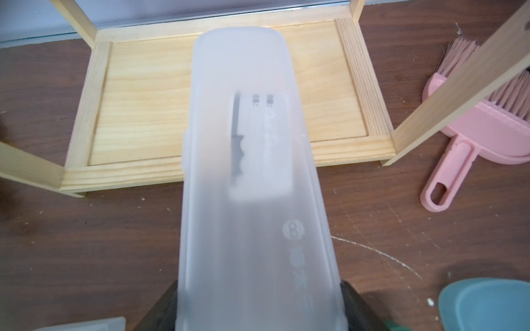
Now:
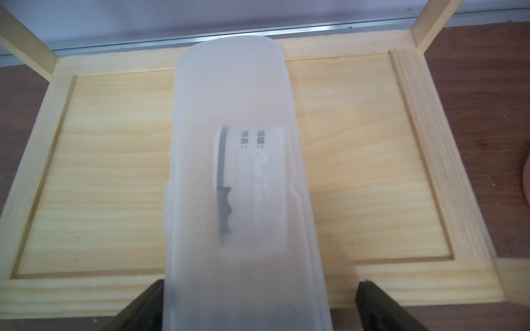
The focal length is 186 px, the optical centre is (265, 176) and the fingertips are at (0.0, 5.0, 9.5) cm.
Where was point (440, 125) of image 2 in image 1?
[365, 63]
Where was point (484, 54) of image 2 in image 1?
[402, 21]
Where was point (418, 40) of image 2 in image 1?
[352, 12]
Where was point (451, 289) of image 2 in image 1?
[366, 150]
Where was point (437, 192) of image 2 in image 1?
[361, 101]
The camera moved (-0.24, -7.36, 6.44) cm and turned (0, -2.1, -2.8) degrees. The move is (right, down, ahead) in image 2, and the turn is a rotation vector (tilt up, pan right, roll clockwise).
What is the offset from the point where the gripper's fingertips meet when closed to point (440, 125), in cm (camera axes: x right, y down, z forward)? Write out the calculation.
In image 1: (365, 63)
Lens distortion: small
With the camera's turn undone = (365, 63) rotated by (0, 2.1, 2.8) degrees = (380, 66)
Parallax in x = 380 - 440 = -60 px
Pixels from centre = 380 - 265 = 115 px
Depth = (focal length * move right - pixels from centre * move ahead) / parallax = (186 * (-0.24) - 115 * 6.44) / (-60) = (-44.64 - 740.6) / (-60) = -785.24 / (-60) = 13.1 cm
Right of the camera ~ 12.3 cm
Down from the camera ~ -3.4 cm
Offset = (right, down, depth) - fingertips = (12.3, -3.4, 13.1) - (0.0, 5.0, 9.5) = (12.3, -8.4, 3.6) cm
Would the fingertips close on that exact spot? no
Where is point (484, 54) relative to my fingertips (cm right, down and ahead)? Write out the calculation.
In image 1: (402, 21)
Lens distortion: small
With the camera's turn undone = (402, 21) rotated by (0, 2.1, 2.8) degrees = (421, 24)
Parallax in x = 421 - 484 = -63 px
Pixels from centre = 421 - 265 = 156 px
Depth = (focal length * move right - pixels from centre * move ahead) / parallax = (186 * (-0.24) - 156 * 6.44) / (-63) = (-44.64 - 1004.64) / (-63) = -1049.28 / (-63) = 16.7 cm
Right of the camera ~ 19.6 cm
Down from the camera ~ -10.3 cm
Offset = (right, down, depth) - fingertips = (19.6, -10.3, 16.7) - (0.0, 5.0, 9.5) = (19.6, -15.3, 7.2) cm
Would the fingertips close on that exact spot? no
